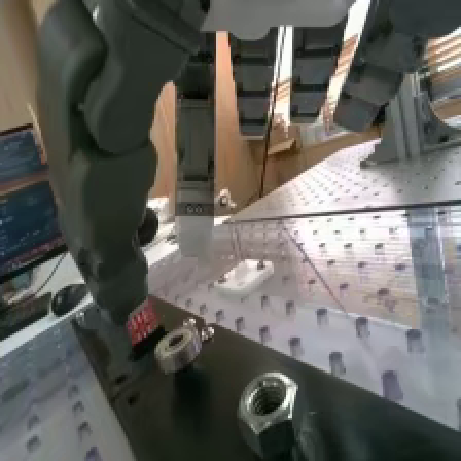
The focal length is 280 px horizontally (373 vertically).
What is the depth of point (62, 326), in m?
0.337
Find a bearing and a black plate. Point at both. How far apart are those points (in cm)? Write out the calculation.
Bearing: pixel (178, 350), depth ≈ 13.9 cm
Black plate: pixel (206, 412), depth ≈ 12.4 cm
Difference across the image ≈ 2.2 cm
Depth difference = 13.9 − 12.4 = 1.5 cm
Distance = √(difference across the image² + depth difference²) = √(2.2² + 1.5²) = 2.7 cm
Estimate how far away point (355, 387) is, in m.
0.106
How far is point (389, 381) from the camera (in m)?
0.110
